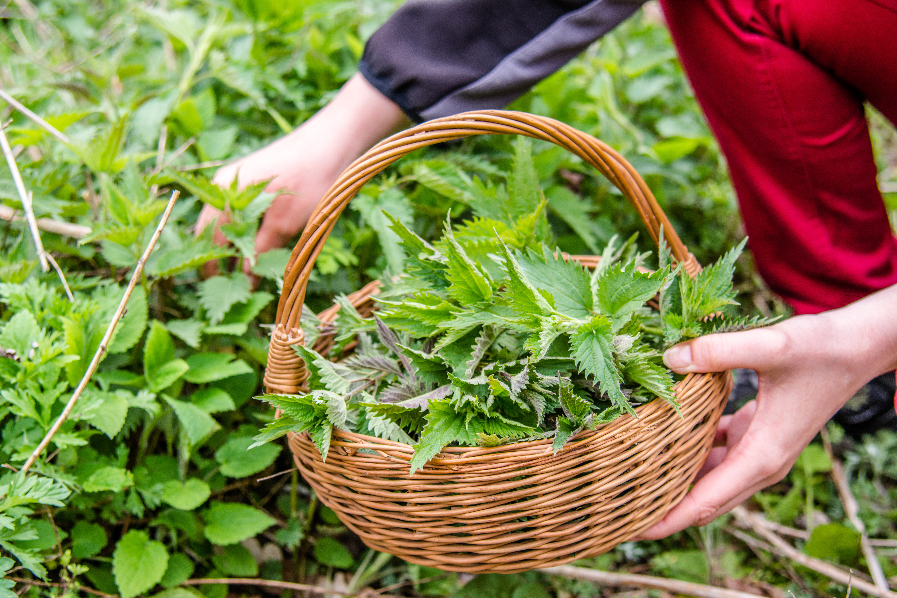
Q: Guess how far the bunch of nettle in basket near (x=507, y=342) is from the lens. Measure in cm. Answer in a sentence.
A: In this image, the depth of the bunch of nettle in basket near (x=507, y=342) is roughly 51.7 centimeters.
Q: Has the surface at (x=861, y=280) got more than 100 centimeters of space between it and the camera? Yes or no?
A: No
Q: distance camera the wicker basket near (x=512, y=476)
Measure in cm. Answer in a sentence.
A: From the lens, the wicker basket near (x=512, y=476) is about 42.9 centimeters away.
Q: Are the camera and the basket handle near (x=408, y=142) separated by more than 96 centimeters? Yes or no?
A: No
